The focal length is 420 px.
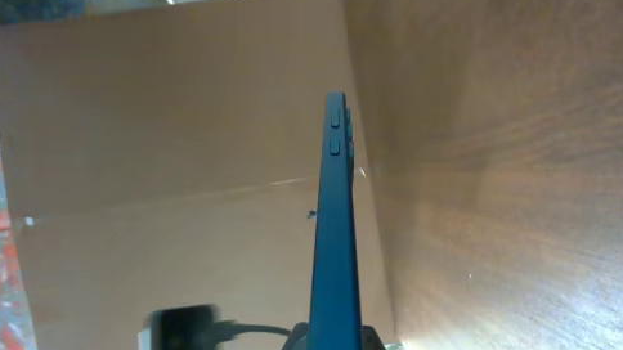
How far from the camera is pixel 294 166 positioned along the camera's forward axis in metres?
0.945

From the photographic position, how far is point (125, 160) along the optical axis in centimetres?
95.8

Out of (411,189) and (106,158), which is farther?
(106,158)

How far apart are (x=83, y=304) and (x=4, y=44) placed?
598 mm

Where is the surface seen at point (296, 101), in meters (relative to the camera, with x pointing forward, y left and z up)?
(0.944, 0.030, 0.164)

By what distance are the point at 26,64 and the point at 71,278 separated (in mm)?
482

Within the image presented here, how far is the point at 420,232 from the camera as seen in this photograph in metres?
0.617

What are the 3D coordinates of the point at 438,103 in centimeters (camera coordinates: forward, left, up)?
(47.1, -14.6, 8.2)

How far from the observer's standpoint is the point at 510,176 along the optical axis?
338 millimetres

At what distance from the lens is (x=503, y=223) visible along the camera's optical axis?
0.360 metres

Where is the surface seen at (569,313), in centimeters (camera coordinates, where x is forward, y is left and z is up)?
(28.2, -18.6, -10.0)

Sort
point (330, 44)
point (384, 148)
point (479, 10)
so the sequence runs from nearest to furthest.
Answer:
point (479, 10)
point (384, 148)
point (330, 44)

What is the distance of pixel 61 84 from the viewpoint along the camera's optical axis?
96.6 centimetres

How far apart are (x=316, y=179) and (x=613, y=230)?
734mm

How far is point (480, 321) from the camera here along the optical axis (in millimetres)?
444

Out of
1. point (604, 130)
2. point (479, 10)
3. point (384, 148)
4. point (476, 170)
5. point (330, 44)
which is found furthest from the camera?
point (330, 44)

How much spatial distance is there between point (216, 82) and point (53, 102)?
1.188 ft

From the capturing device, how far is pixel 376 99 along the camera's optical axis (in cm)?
76.7

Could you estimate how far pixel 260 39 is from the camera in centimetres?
94.7

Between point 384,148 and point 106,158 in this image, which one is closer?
point 384,148

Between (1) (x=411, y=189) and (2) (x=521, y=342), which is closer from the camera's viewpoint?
(2) (x=521, y=342)

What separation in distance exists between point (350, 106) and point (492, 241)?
60.3cm

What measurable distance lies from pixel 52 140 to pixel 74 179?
9.7 cm
